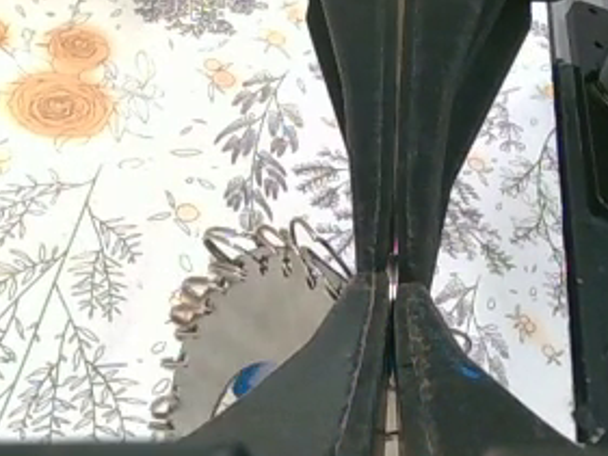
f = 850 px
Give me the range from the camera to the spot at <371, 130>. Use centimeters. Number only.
14.4
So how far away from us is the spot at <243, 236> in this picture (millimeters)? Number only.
349
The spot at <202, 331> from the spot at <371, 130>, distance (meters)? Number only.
0.181
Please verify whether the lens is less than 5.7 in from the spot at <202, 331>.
No
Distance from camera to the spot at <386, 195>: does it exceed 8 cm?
Yes
